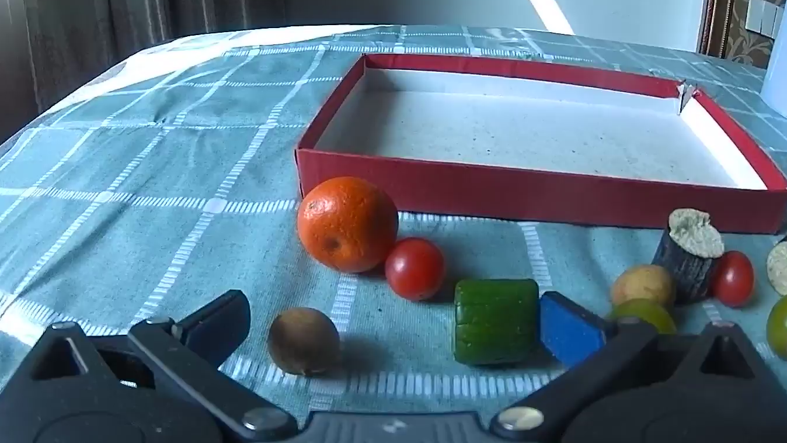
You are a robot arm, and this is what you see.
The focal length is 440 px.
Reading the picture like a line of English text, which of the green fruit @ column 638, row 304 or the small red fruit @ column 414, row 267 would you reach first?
The small red fruit
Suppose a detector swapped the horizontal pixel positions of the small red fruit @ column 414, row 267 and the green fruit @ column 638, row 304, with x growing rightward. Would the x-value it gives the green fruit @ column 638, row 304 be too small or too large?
Too small
